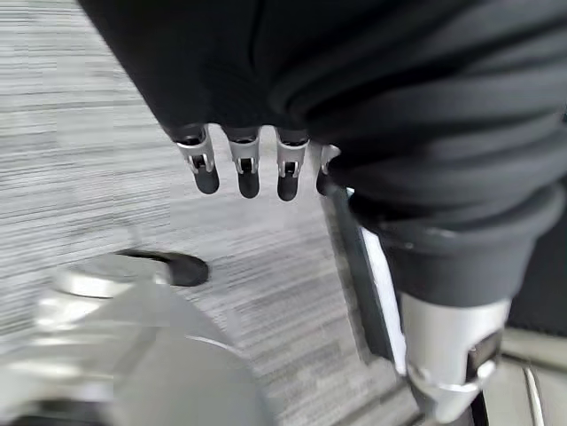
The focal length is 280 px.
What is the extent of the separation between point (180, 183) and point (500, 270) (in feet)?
1.958

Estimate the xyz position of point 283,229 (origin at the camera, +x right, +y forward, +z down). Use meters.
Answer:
(-0.014, 0.672, 0.002)

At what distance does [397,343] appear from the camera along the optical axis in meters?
0.650

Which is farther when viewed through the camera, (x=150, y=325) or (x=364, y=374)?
(x=364, y=374)

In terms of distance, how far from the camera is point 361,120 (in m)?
0.051

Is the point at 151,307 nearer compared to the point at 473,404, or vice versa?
the point at 151,307

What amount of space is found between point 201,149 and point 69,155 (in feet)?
1.645

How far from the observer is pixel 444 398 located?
0.070 meters

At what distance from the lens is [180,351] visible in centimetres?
16.2

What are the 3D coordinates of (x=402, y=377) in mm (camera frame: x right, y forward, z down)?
(329, 811, 434)

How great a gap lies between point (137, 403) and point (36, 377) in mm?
52

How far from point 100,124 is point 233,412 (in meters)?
0.577

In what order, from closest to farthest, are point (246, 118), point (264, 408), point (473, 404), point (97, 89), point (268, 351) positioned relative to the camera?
point (246, 118), point (264, 408), point (97, 89), point (268, 351), point (473, 404)

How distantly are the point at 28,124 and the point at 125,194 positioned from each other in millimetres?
186

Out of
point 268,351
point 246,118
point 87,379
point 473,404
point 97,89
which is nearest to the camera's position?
point 246,118

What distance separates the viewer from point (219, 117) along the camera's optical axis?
0.086 metres

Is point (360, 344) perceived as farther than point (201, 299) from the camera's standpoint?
Yes

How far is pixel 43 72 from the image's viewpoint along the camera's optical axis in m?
0.487

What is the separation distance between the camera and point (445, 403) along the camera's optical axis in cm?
7.1

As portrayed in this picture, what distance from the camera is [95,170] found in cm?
51.3

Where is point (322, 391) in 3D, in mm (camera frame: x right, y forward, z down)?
(83, 696, 408)

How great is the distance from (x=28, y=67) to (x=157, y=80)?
632 mm

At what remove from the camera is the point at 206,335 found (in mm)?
184
